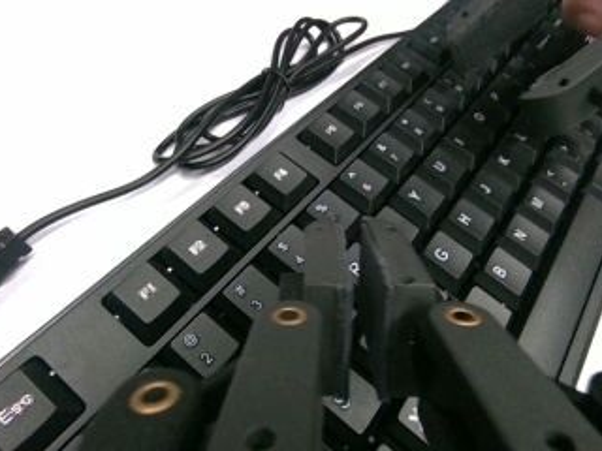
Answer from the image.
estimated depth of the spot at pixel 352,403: 0.11m.
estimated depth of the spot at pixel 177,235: 0.12m.
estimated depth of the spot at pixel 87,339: 0.11m.
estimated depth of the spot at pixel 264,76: 0.18m.
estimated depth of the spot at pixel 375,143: 0.15m.
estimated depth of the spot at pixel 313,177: 0.15m.
